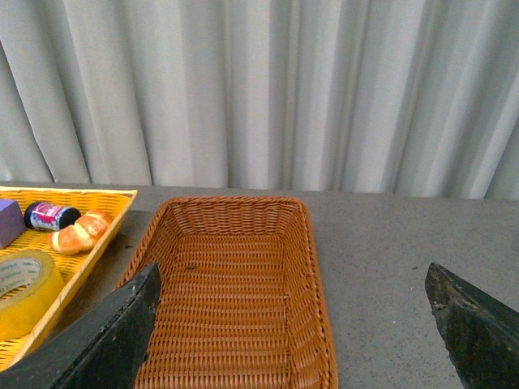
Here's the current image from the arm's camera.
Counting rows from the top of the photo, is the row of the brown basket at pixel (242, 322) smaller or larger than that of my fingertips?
larger
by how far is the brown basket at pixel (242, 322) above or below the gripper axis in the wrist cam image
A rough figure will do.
down by 27 centimeters
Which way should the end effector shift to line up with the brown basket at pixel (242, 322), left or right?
left
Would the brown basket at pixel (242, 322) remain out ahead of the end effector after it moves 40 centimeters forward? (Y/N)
N
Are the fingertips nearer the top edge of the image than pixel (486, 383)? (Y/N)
Y
